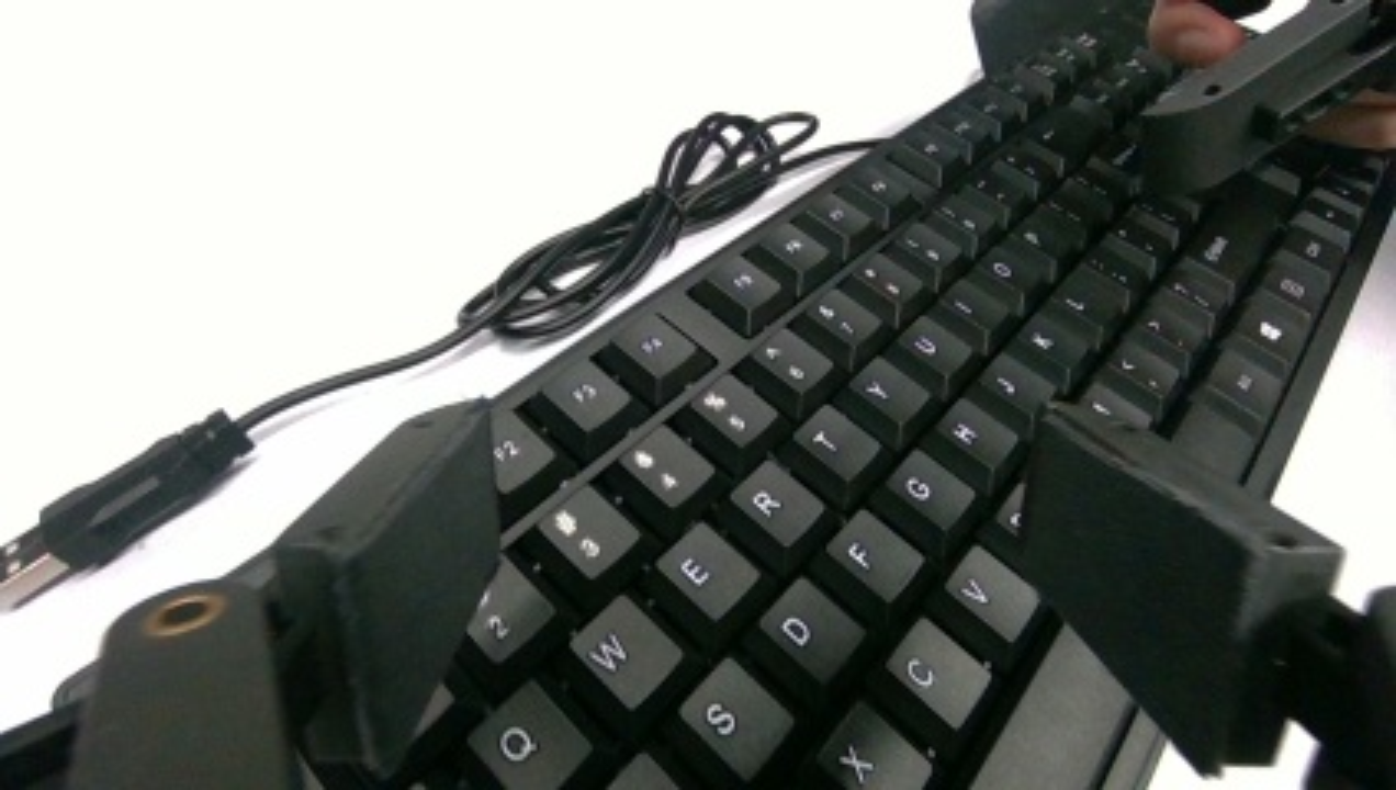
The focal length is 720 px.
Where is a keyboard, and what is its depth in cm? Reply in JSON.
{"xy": [762, 620], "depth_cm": 11.8}
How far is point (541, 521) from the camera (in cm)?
12.3
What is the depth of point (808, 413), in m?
0.149
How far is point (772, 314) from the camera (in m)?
0.163
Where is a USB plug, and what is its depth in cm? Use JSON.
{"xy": [110, 511], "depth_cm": 12.7}
